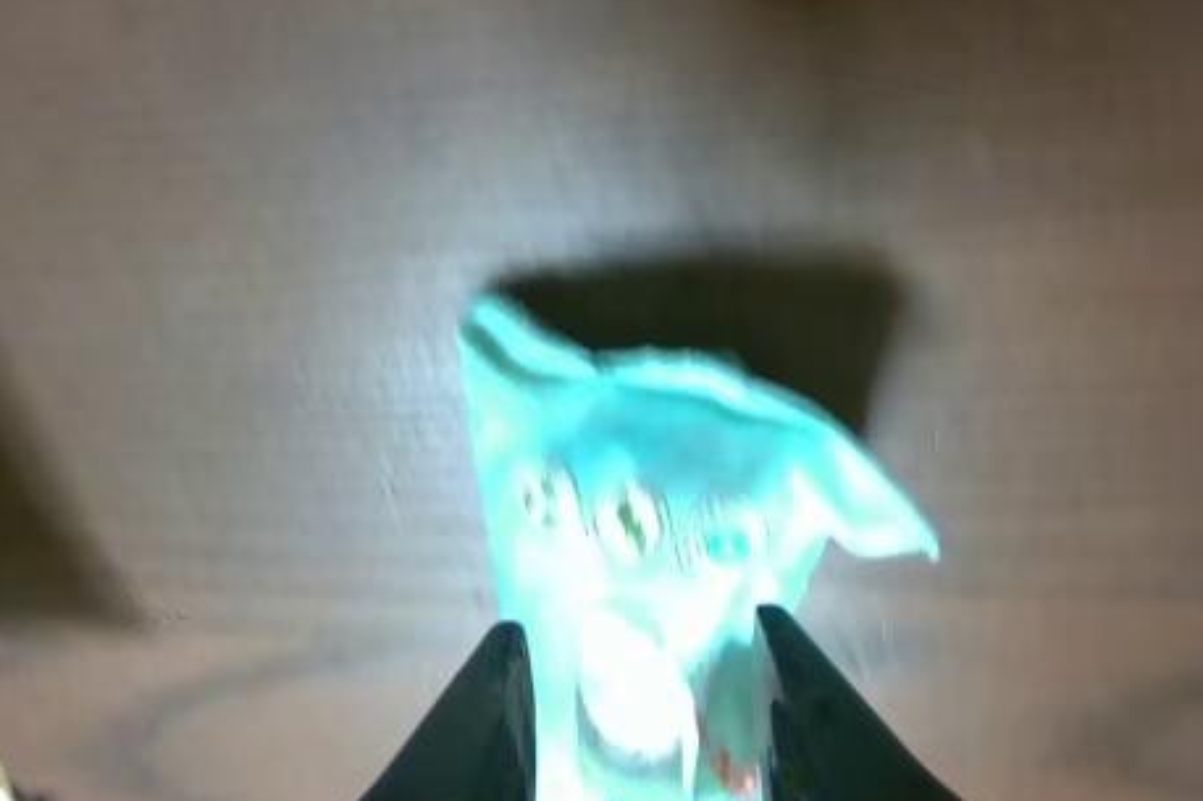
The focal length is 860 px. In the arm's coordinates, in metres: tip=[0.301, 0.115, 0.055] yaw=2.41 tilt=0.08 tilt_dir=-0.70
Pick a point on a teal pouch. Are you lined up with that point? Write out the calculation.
Teal pouch: pixel (673, 479)
Going straight down, the gripper lands at: (636, 516)
Offset right in the picture ≈ 0.005 m
Offset up in the picture ≈ 0.005 m
Picture right, in the arm's axes = (cos(yaw), sin(yaw)) = (cos(2.41), sin(2.41)) = (-0.744, 0.668)
Picture up, in the arm's axes = (-sin(yaw), cos(yaw)) = (-0.668, -0.744)
Move = offset right × picture right + offset up × picture up = 0.005 × (-0.744, 0.668) + 0.005 × (-0.668, -0.744) = (-0.007, 0.000) m
Target = tip + move = (0.301, 0.115) + (-0.007, 0.000) = (0.294, 0.115) m
Length of the move = √((-0.007)² + 0.000²) = 0.007 m
Lined up (within 0.02 m)? 0.007 < 0.02, so yes
